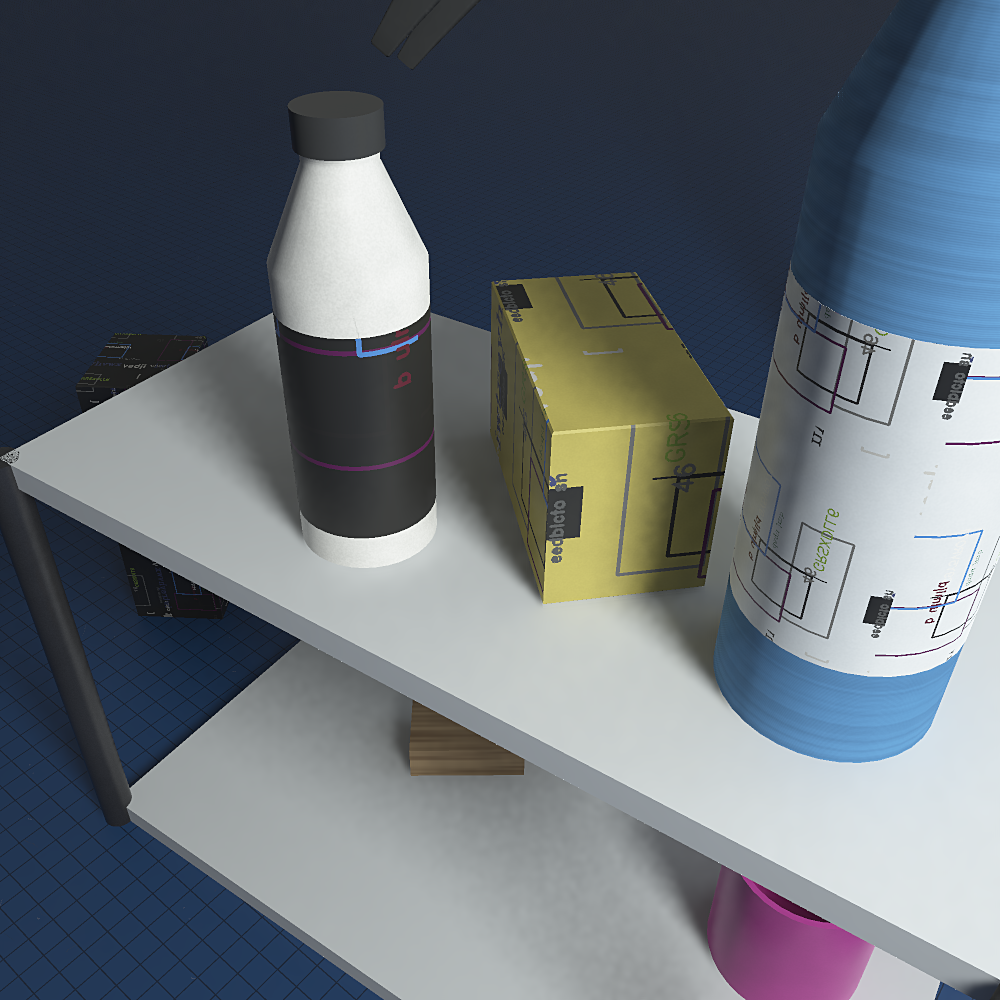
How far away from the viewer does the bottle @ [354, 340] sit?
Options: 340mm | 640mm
340mm
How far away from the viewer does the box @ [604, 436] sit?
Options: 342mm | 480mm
342mm
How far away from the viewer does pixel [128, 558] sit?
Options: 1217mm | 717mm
717mm
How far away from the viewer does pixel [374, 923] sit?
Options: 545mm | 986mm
545mm
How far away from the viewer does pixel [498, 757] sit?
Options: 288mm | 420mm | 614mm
614mm
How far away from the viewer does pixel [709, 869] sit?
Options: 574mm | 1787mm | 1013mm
574mm
